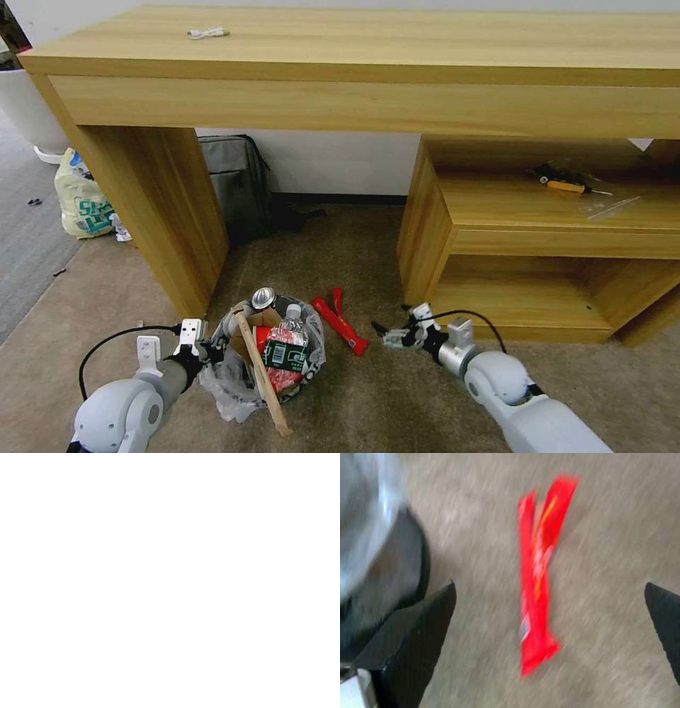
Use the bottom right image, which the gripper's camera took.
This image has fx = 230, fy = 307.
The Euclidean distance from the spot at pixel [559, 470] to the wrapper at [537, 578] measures 21.1 cm.
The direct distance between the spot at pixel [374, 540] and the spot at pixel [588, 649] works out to 26.5 cm.
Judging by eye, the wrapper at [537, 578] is 32.4 cm from the camera.
